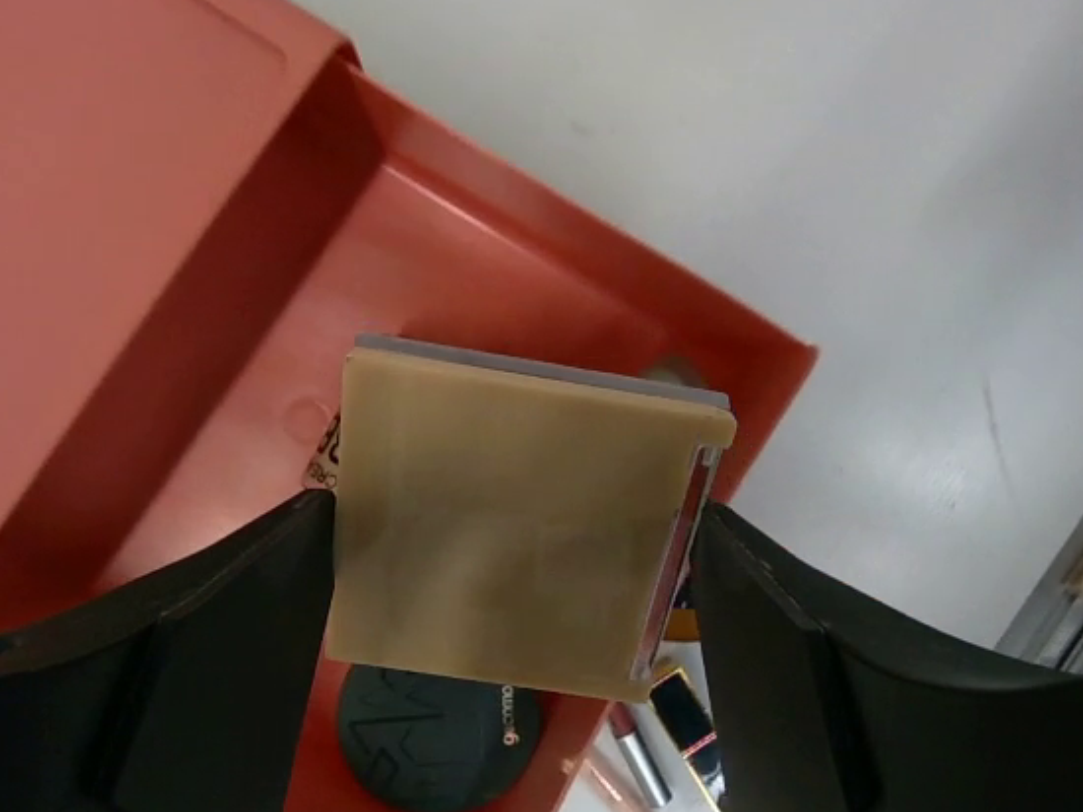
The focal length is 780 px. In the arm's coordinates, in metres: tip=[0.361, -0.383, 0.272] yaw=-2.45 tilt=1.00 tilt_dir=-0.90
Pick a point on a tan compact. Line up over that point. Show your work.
Tan compact: at (505, 464)
Where the gripper would land: (512, 513)
Offset right in the image ≈ -0.001 m
Offset up in the image ≈ 0.008 m
Image right, in the arm's axes = (cos(yaw), sin(yaw)) = (cos(-2.45), sin(-2.45)) = (-0.770, -0.638)
Image up, in the arm's axes = (-sin(yaw), cos(yaw)) = (0.638, -0.770)
Move = offset right · image right + offset up · image up = -0.001 · (-0.770, -0.638) + 0.008 · (0.638, -0.770) = (0.006, -0.006) m
New position = tip + move = (0.361, -0.383) + (0.006, -0.006) = (0.367, -0.389) m
Length of the move = √(0.006² + (-0.006)²) = 0.008 m
Already lined up (within 0.02 m)? 0.008 < 0.02, so yes
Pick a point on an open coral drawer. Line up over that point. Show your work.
Open coral drawer: at (211, 361)
Where the gripper would land: (512, 513)
Offset right in the image ≈ -0.096 m
Offset up in the image ≈ 0.047 m
Image right, in the arm's axes = (cos(yaw), sin(yaw)) = (cos(-2.45), sin(-2.45)) = (-0.770, -0.638)
Image up, in the arm's axes = (-sin(yaw), cos(yaw)) = (0.638, -0.770)
Move = offset right · image right + offset up · image up = -0.096 · (-0.770, -0.638) + 0.047 · (0.638, -0.770) = (0.104, 0.025) m
New position = tip + move = (0.361, -0.383) + (0.104, 0.025) = (0.465, -0.358) m
Length of the move = √(0.104² + 0.025²) = 0.107 m
Already lined up (within 0.02 m)? 0.107 ≥ 0.02, so no
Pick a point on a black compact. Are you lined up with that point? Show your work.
Black compact: at (436, 740)
Where the gripper would land: (512, 513)
Offset right in the image ≈ -0.024 m
Offset up in the image ≈ -0.068 m
Image right, in the arm's axes = (cos(yaw), sin(yaw)) = (cos(-2.45), sin(-2.45)) = (-0.770, -0.638)
Image up, in the arm's axes = (-sin(yaw), cos(yaw)) = (0.638, -0.770)
Move = offset right · image right + offset up · image up = -0.024 · (-0.770, -0.638) + (-0.068) · (0.638, -0.770) = (-0.025, 0.068) m
New position = tip + move = (0.361, -0.383) + (-0.025, 0.068) = (0.336, -0.315) m
Length of the move = √((-0.025)² + 0.068²) = 0.072 m
Lined up (within 0.02 m)? 0.072 ≥ 0.02, so no
